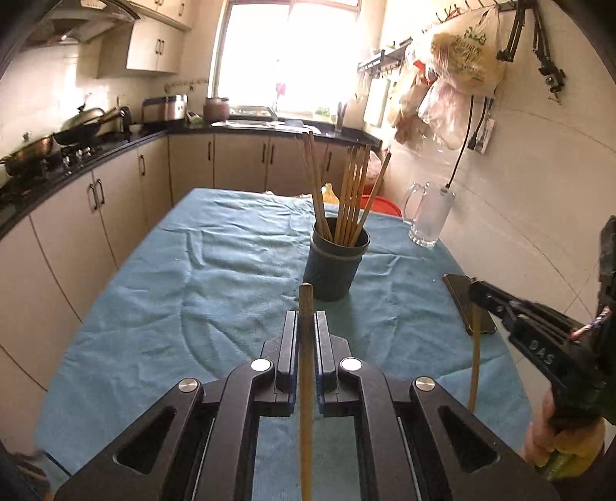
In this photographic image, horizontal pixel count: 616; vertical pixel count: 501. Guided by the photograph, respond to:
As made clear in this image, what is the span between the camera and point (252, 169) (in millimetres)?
1461

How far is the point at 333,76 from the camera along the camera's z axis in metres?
1.57

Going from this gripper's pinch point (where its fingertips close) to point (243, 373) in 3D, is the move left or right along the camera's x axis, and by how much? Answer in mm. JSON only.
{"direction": "left", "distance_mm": 22}

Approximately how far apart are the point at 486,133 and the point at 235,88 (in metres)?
1.96

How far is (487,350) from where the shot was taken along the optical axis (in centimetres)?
29.7

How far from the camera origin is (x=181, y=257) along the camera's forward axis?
368mm

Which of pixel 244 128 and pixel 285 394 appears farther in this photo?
pixel 244 128

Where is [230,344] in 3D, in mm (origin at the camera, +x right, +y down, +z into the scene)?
(-92, 106, 263)

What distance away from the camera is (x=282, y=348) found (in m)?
0.09

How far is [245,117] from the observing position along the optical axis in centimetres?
167.4

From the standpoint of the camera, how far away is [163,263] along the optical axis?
347mm

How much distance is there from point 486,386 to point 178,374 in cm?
42.1

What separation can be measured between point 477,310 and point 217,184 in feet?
5.40

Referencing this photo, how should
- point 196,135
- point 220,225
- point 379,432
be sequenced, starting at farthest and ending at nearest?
point 196,135 > point 220,225 > point 379,432

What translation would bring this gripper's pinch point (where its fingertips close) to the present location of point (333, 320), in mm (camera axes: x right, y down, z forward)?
(39, 55, 192)

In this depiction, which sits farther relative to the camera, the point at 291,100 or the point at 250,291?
the point at 291,100

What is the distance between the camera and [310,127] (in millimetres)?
1621

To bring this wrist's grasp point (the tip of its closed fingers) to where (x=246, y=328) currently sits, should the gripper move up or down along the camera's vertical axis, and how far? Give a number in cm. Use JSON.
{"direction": "down", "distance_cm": 5.7}

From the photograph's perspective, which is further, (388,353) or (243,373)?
(388,353)

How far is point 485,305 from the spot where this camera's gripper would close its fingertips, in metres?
0.14

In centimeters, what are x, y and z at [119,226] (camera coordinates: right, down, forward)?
(-98.6, -16.0, 95.2)

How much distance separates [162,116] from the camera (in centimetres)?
115.6

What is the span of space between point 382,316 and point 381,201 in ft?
2.56

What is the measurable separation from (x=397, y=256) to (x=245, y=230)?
32.5 centimetres

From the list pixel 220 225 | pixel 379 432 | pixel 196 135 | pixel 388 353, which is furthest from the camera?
pixel 196 135

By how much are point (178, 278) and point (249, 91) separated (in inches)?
78.45

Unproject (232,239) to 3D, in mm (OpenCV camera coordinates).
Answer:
(-140, -32, 434)
